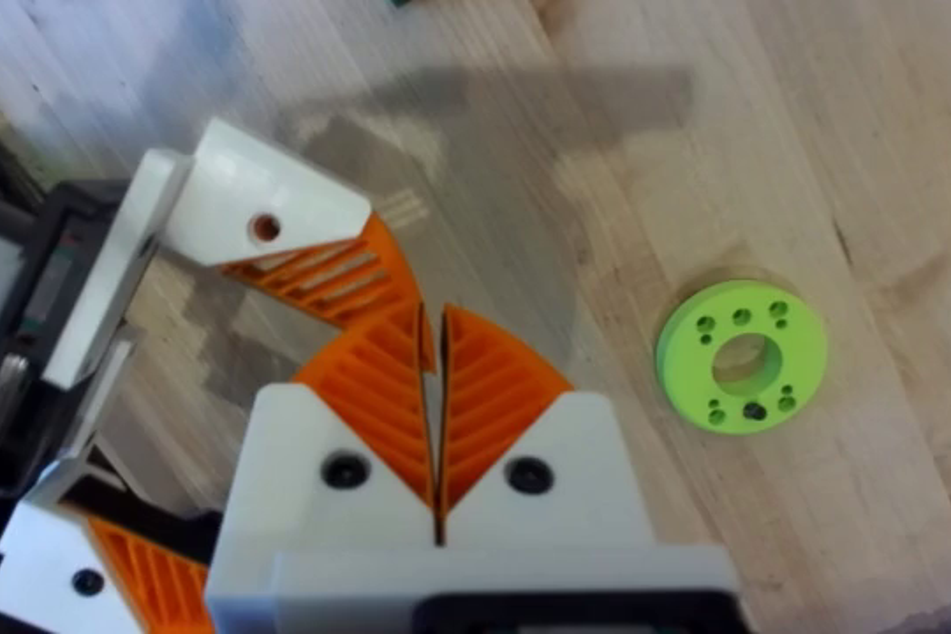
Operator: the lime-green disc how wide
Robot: Approx. 3.5 inches.
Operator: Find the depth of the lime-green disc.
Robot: Approx. 14.1 inches.
